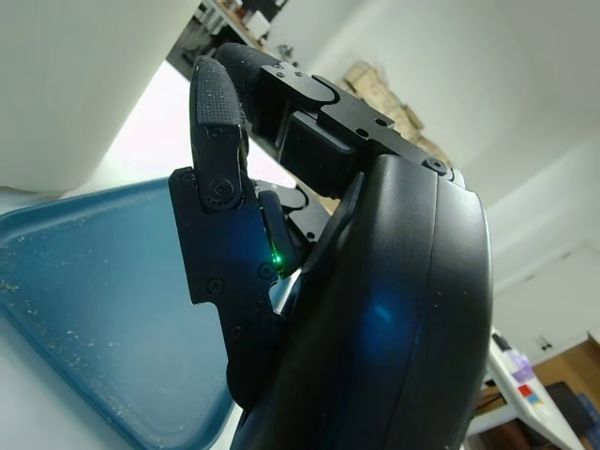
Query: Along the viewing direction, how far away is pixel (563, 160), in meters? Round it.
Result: 2.77m
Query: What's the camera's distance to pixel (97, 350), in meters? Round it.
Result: 0.16m
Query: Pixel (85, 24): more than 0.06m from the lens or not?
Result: yes
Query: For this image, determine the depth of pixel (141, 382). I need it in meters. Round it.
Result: 0.16m
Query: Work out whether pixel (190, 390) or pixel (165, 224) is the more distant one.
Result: pixel (165, 224)
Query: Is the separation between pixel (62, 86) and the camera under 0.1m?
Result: no
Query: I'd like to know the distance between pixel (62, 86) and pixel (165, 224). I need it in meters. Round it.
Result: 0.13m
